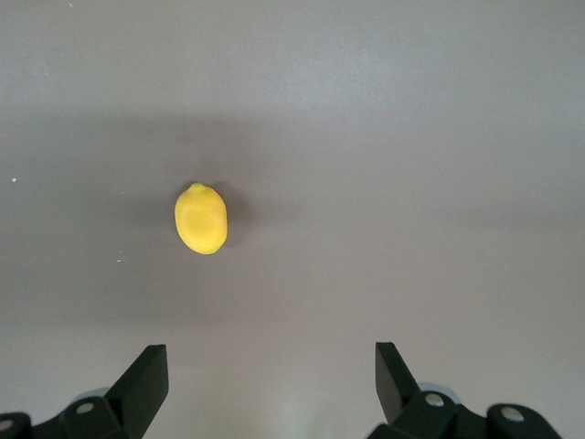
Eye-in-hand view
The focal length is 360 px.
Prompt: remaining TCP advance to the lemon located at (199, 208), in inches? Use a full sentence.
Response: The approach depth from the fingertips to the lemon located at (199, 208) is about 10.2 in.

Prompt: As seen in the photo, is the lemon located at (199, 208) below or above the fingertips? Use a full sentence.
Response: The lemon located at (199, 208) appears above the fingertips in the photo.

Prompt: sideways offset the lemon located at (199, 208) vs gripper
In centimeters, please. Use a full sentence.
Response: With respect to the gripper tips, the lateral displacement of the lemon located at (199, 208) is 9.8 cm left.

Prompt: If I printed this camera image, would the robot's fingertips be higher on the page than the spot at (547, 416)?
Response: Yes.

